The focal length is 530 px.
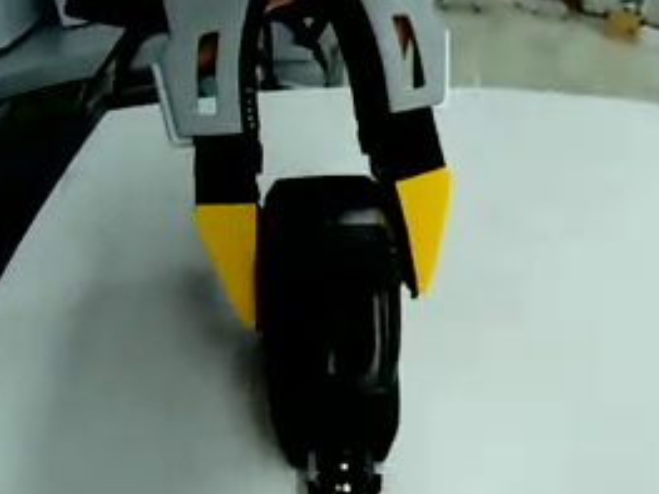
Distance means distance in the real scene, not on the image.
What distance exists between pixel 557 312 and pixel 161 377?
187mm

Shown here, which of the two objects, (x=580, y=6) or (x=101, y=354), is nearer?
(x=101, y=354)

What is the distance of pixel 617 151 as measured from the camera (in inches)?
14.90

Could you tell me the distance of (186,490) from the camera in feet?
0.572

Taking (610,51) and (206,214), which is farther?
(610,51)

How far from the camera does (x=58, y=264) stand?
11.26 inches

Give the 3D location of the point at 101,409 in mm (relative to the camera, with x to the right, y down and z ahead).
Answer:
(-98, 68, 204)

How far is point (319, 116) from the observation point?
1.487 feet

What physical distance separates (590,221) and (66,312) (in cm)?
30.6

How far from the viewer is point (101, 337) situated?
239mm

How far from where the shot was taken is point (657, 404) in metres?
0.192

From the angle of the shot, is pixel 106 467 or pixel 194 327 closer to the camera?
pixel 106 467

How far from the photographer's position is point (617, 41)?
3362 mm

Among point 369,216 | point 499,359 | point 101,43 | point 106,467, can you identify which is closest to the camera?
point 369,216

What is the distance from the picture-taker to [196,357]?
8.99 inches

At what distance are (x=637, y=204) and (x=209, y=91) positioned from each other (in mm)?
293

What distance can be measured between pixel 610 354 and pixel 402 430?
10.6 centimetres

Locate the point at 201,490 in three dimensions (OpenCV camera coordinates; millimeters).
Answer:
(-48, 87, 174)

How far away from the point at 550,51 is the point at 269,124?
3.205 m

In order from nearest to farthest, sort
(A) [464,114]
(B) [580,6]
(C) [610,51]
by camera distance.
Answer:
(A) [464,114]
(C) [610,51]
(B) [580,6]

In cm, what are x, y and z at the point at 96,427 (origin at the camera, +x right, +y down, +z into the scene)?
(-9.8, 7.3, 19.6)

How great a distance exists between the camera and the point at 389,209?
0.188 m

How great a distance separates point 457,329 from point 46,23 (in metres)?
1.385
